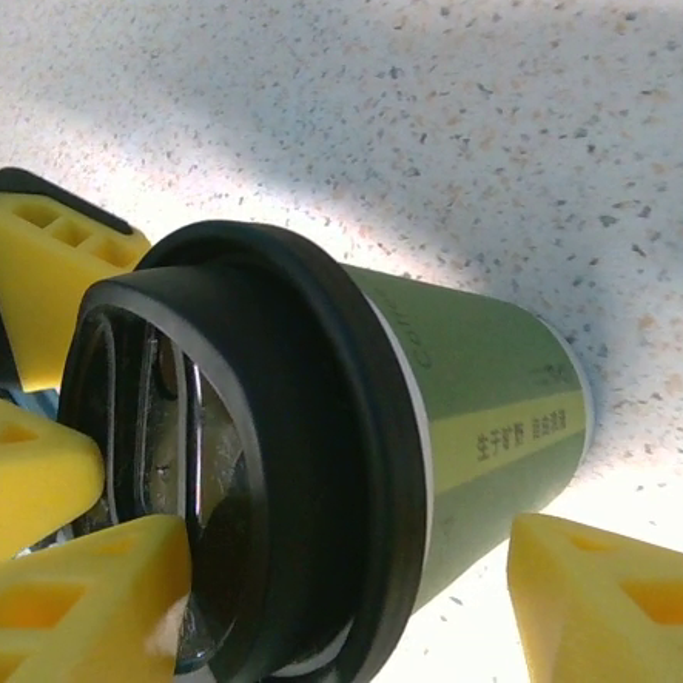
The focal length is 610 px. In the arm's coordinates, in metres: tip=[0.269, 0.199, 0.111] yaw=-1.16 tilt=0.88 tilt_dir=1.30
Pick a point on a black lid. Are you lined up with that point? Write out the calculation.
Black lid: at (310, 551)
Spot straight below the gripper: (347, 543)
Error right in the picture ≈ 0.005 m (measured in the arm's xy plane; from this camera angle, the point appears left of the landing spot)
Error up in the picture ≈ 0.003 m
Picture right, in the arm's axes = (cos(yaw), sin(yaw)) = (cos(-1.16), sin(-1.16)) = (0.399, -0.917)
Picture up, in the arm's axes = (-sin(yaw), cos(yaw)) = (0.917, 0.399)
Move = error right × picture right + error up × picture up = 0.005 × (0.399, -0.917) + 0.003 × (0.917, 0.399) = (0.005, -0.003) m
New position = tip + move = (0.269, 0.199) + (0.005, -0.003) = (0.274, 0.196) m
Distance to move = √(0.005² + (-0.003)²) = 0.006 m
Lined up (within 0.02 m)? 0.006 < 0.02, so yes
